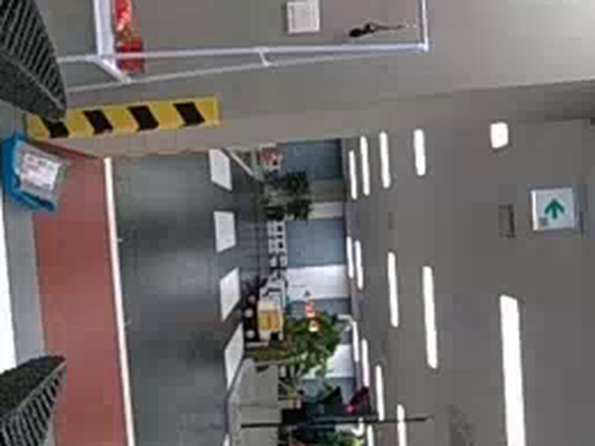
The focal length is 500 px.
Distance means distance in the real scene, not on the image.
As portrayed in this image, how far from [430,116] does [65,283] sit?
1.87 metres

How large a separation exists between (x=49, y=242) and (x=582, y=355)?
299.3 cm

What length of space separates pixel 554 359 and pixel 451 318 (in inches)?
87.87

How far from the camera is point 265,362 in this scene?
8.58 metres

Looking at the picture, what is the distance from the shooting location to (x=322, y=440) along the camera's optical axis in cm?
1297.8

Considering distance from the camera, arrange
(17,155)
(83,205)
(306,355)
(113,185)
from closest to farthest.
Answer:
(17,155), (83,205), (113,185), (306,355)

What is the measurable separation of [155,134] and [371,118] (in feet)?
3.27

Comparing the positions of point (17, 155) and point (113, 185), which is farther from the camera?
point (113, 185)

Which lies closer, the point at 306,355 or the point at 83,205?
the point at 83,205

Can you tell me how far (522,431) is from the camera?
12.677 feet

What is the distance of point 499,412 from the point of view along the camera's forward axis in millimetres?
4344

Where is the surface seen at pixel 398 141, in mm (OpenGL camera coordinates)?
(1502, 1229, -7686)

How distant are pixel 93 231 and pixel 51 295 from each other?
0.58m

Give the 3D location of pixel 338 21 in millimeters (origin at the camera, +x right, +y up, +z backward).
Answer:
(154, 778, -1959)

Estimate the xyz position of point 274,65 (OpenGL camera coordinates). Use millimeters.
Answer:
(-94, 609, -1939)

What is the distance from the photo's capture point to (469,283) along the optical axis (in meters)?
4.89

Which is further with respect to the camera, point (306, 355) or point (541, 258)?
point (306, 355)

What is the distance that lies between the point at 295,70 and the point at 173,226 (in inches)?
107.47

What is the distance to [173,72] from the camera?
1916 millimetres

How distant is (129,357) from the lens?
3.03 meters

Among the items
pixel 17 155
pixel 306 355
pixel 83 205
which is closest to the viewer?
pixel 17 155

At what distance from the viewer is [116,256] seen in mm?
2918

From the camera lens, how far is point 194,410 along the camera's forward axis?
458.0 centimetres
